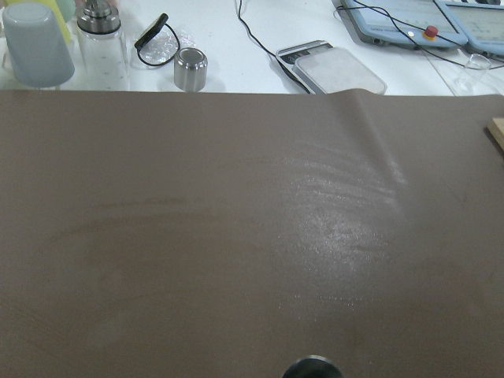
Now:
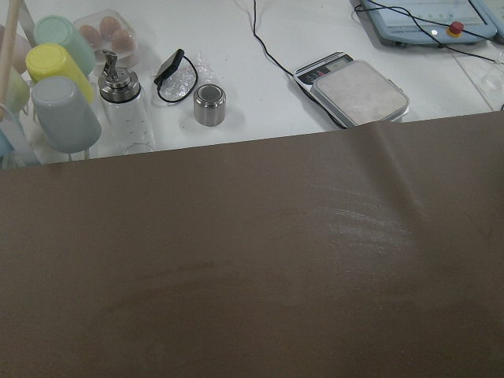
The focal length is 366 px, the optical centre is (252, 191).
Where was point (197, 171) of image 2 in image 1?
[173, 114]
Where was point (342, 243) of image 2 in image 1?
[320, 194]
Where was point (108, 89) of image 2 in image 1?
[86, 17]
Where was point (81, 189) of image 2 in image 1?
[46, 116]
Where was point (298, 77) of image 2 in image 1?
[281, 57]
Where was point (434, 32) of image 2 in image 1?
[410, 34]
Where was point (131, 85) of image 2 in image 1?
[111, 17]
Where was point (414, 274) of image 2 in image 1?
[391, 228]
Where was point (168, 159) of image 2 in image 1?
[144, 100]
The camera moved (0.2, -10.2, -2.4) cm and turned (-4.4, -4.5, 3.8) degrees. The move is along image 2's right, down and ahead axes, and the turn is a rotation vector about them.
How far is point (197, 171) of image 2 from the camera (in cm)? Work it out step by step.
In image 1: (173, 114)
Lens distortion: small
Corrected for the turn = (173, 114) rotated by (4.4, 4.5, -3.8) degrees = (196, 90)
Disparity in y = 90 − 171 = -81 px
Pixels from centre = 90 − 191 = -101 px
Depth = (focal length × move down − pixels from centre × move ahead) / disparity = (366 × (-10.2) − (-101) × (-2.4)) / (-81) = (-3733.2 − 242.4) / (-81) = -3975.6 / (-81) = 49.1 cm
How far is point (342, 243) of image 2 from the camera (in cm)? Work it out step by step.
In image 1: (320, 194)
Lens distortion: small
Corrected for the turn = (320, 194) rotated by (4.4, 4.5, -3.8) degrees = (350, 160)
Disparity in y = 160 − 243 = -83 px
Pixels from centre = 160 − 191 = -31 px
Depth = (focal length × move down − pixels from centre × move ahead) / disparity = (366 × (-10.2) − (-31) × (-2.4)) / (-83) = (-3733.2 − 74.4) / (-83) = -3807.6 / (-83) = 45.9 cm
